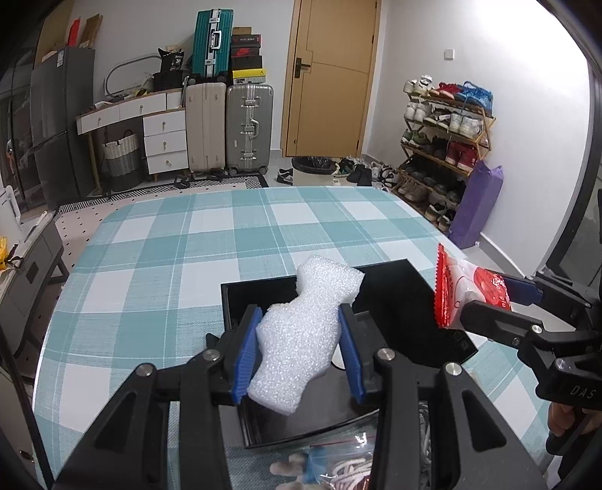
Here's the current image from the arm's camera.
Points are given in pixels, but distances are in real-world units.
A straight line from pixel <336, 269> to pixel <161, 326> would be 19.3 centimeters long.
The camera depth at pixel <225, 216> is 38.6 centimeters.
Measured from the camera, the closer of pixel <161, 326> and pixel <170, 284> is pixel <161, 326>.
